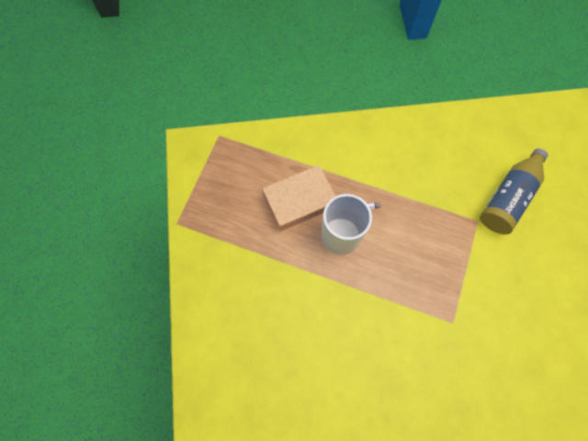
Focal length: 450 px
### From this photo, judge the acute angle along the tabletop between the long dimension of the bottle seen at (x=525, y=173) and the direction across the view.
53°

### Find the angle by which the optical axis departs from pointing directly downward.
19°

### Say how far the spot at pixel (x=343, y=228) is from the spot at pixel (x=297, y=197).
110 millimeters

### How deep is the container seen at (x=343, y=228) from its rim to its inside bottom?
111 millimeters

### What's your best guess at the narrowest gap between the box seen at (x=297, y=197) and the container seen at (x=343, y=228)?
18 millimeters

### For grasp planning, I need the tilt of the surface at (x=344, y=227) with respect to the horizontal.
0°

